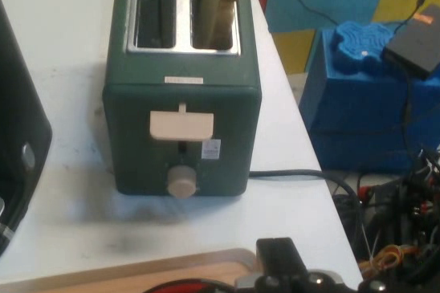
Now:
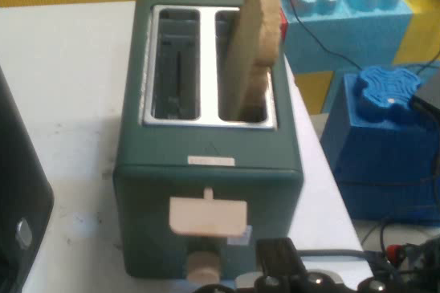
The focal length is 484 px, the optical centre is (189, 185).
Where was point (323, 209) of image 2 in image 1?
[289, 138]
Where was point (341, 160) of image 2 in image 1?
[319, 112]
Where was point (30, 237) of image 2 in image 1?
[33, 160]
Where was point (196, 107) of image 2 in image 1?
[172, 38]
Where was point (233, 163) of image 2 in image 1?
[202, 82]
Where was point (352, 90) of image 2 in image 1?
[329, 44]
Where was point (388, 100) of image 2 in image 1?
[361, 53]
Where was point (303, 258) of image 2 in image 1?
[270, 178]
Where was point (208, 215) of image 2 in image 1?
[182, 124]
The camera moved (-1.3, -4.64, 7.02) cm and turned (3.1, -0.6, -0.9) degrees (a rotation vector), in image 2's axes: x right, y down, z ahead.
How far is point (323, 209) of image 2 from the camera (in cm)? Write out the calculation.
Same point in image 1: (289, 138)
Lens distortion: small
Corrected for the turn = (289, 138) rotated by (-3.1, 0.6, 0.9) degrees = (294, 166)
Shift in y = 166 - 209 = -43 px
Pixels from centre = 166 - 185 = -19 px
Depth = (focal length × move down - pixels from centre × move ahead) / shift = (484 × (-4.64) - (-19) × 7.02) / (-43) = (-2245.76 - (-133.38)) / (-43) = -2112.38 / (-43) = 49.1 cm
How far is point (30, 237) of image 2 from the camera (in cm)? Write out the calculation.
Same point in image 1: (33, 160)
Lens distortion: small
Corrected for the turn = (33, 160) rotated by (-3.1, 0.6, 0.9) degrees = (39, 184)
Shift in y = 184 - 237 = -53 px
Pixels from centre = 184 - 185 = -1 px
Depth = (focal length × move down - pixels from centre × move ahead) / shift = (484 × (-4.64) - (-1) × 7.02) / (-53) = (-2245.76 - (-7.02)) / (-53) = -2238.74 / (-53) = 42.2 cm
